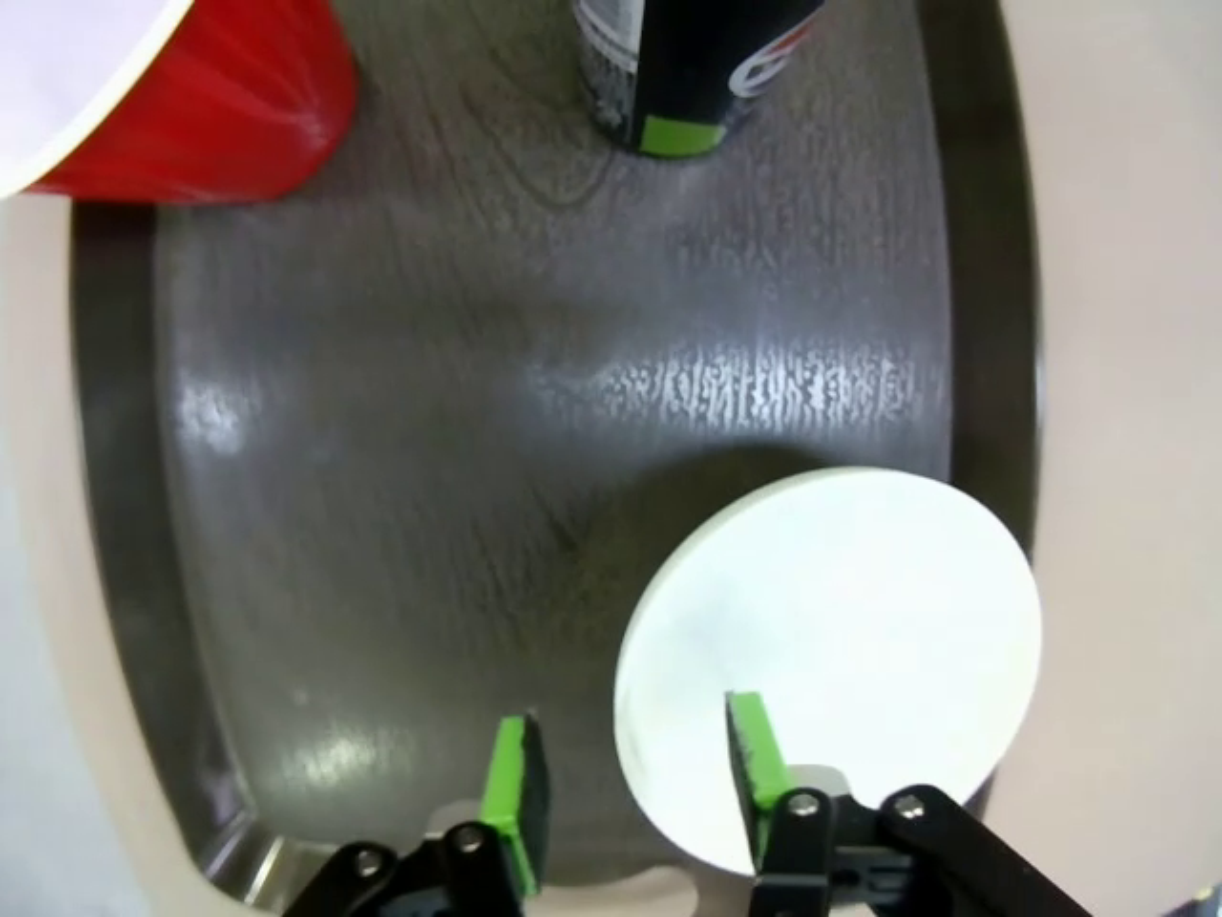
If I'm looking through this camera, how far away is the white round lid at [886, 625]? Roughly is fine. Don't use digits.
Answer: Six inches.
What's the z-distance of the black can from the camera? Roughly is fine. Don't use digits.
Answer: Five inches.
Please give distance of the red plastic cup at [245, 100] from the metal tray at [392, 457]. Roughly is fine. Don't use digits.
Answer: Four inches.
